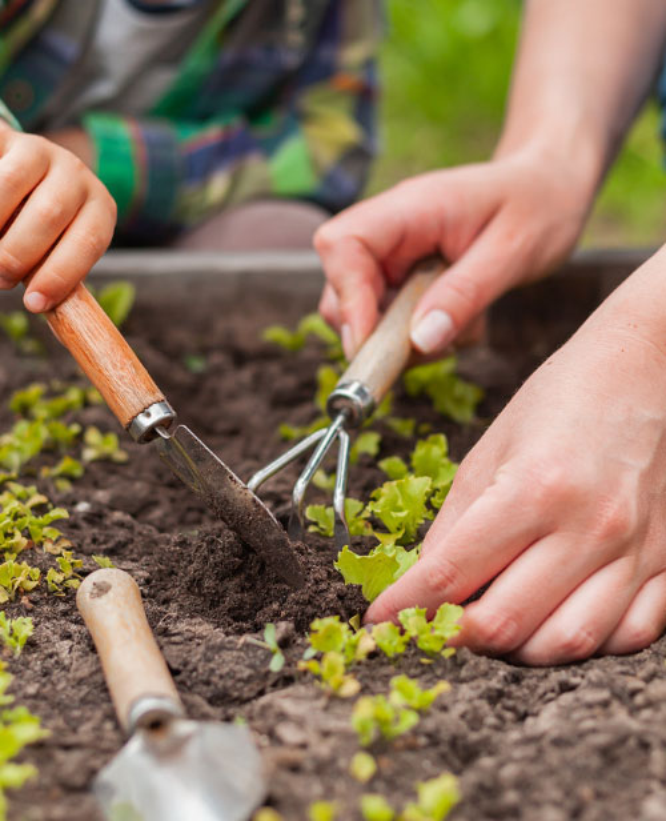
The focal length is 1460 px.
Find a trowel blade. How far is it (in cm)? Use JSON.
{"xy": [229, 500], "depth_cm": 68.2}
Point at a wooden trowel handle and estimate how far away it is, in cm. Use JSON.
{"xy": [124, 643], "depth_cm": 61.5}
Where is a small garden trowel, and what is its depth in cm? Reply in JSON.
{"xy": [159, 429], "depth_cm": 67.7}
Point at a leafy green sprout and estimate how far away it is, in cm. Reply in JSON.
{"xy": [271, 647], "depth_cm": 64.2}
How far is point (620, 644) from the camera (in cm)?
65.5
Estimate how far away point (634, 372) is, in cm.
66.9
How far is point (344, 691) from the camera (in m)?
0.612
